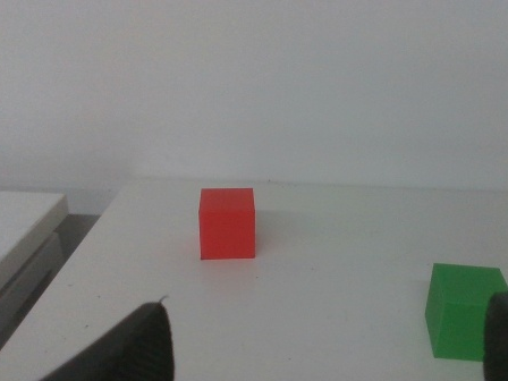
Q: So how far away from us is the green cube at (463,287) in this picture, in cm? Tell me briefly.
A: It's about 38.1 centimeters away.
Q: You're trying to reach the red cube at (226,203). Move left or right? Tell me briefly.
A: Left, as far as I can tell.
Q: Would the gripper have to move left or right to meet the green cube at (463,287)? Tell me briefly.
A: Hmm, right.
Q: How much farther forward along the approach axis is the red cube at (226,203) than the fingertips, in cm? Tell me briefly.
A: Looks like 35.3 centimeters.
